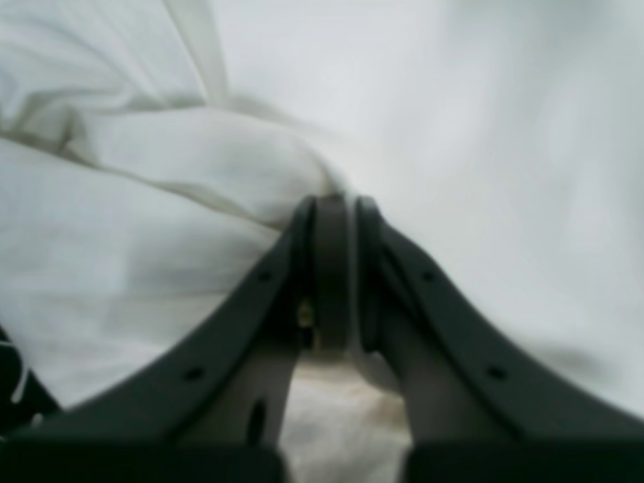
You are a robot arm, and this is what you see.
Question: What is the distance between the camera and the spot at column 594, row 30?
A: 69 mm
B: 120 mm
C: 207 mm
D: 359 mm
Answer: B

Question: Where along the depth axis is the spot at column 52, row 47, counting from the camera?
A: 70 mm
B: 144 mm
Answer: B

Question: Need depth of the spot at column 460, row 119 from the camera.
A: 131 mm
B: 32 mm
C: 264 mm
D: 65 mm
Answer: A

